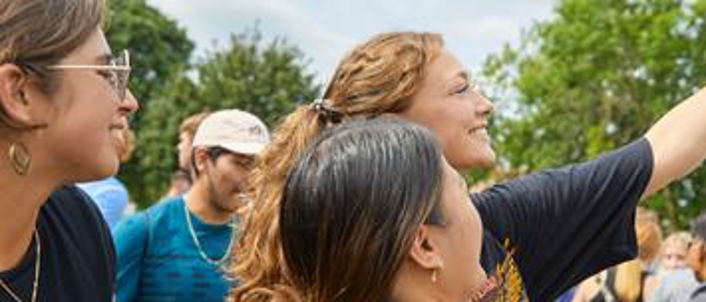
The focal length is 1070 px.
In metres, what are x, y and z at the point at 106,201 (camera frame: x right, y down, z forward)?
(-1.28, 0.27, 5.70)

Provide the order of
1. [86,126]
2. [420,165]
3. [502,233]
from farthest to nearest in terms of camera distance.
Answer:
[502,233]
[86,126]
[420,165]

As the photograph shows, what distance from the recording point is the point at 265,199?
2217 millimetres

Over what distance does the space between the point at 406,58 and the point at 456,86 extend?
15 cm

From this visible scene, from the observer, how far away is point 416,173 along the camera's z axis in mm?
1734

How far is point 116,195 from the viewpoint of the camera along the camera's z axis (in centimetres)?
578

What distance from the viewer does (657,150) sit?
104 inches

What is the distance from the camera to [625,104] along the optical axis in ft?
132

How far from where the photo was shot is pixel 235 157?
4.54 m

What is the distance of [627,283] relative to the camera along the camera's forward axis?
6794mm

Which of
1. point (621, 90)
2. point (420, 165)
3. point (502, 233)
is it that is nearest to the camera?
point (420, 165)

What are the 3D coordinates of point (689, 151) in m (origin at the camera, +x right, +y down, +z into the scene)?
(0.85, 0.00, 2.66)

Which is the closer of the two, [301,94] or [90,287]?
[90,287]

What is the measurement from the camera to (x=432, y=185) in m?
1.75

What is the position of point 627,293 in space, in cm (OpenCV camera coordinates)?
(177, 92, 679)

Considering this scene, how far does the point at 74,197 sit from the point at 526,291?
41.9 inches

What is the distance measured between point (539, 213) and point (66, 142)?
1.11 m

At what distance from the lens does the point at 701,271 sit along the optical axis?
18.8ft

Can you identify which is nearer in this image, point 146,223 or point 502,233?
point 502,233

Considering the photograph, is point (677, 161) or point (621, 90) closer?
point (677, 161)

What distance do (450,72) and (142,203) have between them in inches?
1923

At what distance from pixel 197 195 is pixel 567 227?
231cm

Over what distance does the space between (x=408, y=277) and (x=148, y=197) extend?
157ft
